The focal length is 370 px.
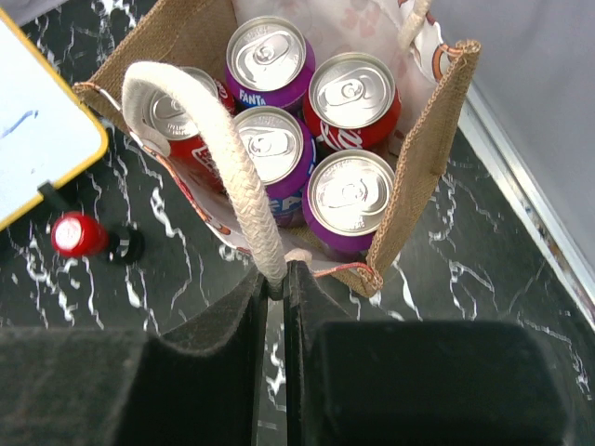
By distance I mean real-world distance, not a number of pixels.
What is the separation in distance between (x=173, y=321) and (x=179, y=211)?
10.4cm

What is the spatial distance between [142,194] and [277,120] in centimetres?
20.6

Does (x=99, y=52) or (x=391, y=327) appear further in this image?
(x=99, y=52)

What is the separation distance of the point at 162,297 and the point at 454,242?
0.880 ft

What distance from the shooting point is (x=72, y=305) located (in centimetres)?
35.3

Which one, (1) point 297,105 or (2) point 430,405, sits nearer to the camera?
(2) point 430,405

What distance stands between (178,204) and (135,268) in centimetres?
7.4

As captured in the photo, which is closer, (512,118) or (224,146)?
(224,146)

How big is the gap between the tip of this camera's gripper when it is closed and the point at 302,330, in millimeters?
72

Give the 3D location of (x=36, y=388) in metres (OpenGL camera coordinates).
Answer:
(-0.021, -0.013, -0.030)

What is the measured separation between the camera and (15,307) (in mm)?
361

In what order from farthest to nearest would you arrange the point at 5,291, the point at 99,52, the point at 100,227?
the point at 99,52, the point at 5,291, the point at 100,227

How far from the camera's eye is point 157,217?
357 millimetres

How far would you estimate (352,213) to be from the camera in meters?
0.207

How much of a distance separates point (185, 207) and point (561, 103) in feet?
1.090

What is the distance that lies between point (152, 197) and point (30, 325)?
0.569 ft

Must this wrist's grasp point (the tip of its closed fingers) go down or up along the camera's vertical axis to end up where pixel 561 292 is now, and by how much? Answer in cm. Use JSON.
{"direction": "down", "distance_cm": 3.7}

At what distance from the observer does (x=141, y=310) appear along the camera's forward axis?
1.121 feet

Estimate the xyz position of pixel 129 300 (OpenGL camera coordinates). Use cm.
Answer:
(-16.0, -7.0, -34.5)

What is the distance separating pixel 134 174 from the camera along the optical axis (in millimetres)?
370

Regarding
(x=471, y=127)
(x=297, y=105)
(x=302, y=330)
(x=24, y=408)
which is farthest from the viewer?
(x=471, y=127)

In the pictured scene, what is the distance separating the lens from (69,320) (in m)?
0.350

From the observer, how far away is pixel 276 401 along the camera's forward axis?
30.9 cm

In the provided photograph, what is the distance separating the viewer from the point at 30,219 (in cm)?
37.8

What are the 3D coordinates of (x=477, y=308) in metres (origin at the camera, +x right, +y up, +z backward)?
(0.148, -0.068, -0.301)

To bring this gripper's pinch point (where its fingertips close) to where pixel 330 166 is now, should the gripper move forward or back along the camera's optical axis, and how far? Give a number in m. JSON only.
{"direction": "forward", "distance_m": 0.068}

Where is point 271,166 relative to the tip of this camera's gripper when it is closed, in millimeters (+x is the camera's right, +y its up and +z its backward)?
(-8, 52, -65)
